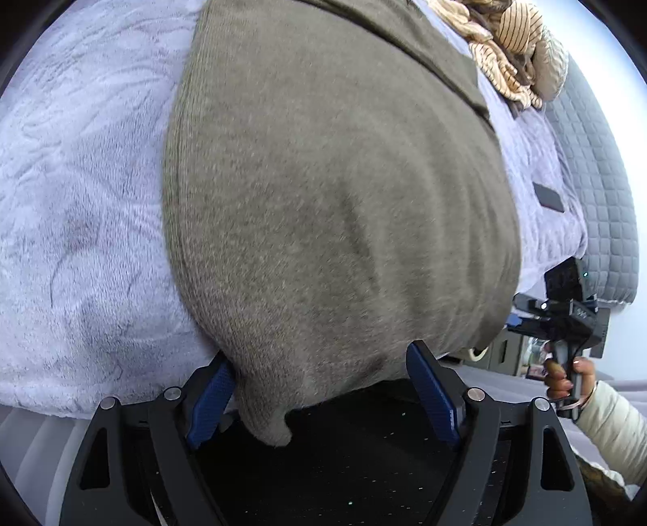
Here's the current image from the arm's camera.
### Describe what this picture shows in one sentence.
A black gripper with blue pads reaches toward an olive knit garment spread on a fuzzy lilac cover, while a person's hand holds another black device at the right.

### is the olive sweater at pixel column 332, row 194 further away than 0.05m from cam
yep

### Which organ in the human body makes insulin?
The pancreas

### Please report the distance between the lens and the spot at column 521, row 330. Give it in m. Reply in plain English.
The depth is 0.269m.

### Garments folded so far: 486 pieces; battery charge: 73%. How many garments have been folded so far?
486 pieces

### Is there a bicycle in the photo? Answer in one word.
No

### What's nearer the camera in this picture, the spot at column 491, row 321 or the spot at column 410, row 177? Reply in plain English.
The spot at column 410, row 177 is nearer.

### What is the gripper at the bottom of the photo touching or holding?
The olive knit garment

